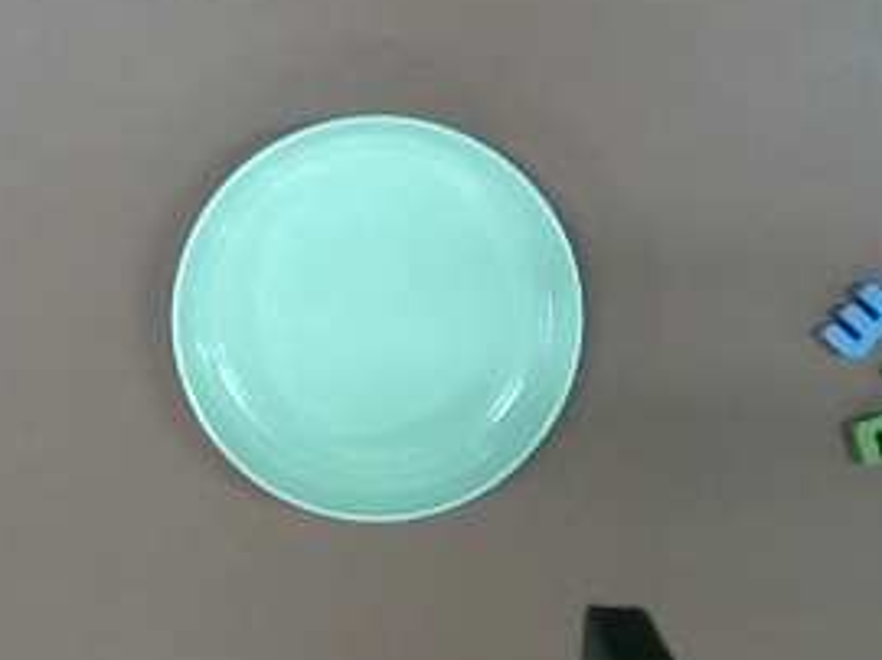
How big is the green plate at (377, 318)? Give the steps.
Physical size ~ 20.2 cm
Edges: (171, 318), (586, 318)
Size in the image = 586 - 171 = 415 px
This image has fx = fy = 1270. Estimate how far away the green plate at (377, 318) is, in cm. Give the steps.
Distance = focal length * physical size / size in the image = 1270 * 20.2 / 415 = 61.8 cm
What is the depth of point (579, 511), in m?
0.651
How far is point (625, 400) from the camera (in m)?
0.647
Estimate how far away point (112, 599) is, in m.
0.655
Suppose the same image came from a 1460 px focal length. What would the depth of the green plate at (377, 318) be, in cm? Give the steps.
Distance = focal length * physical size / size in the image = 1460 * 20.2 / 415 = 71.1 cm
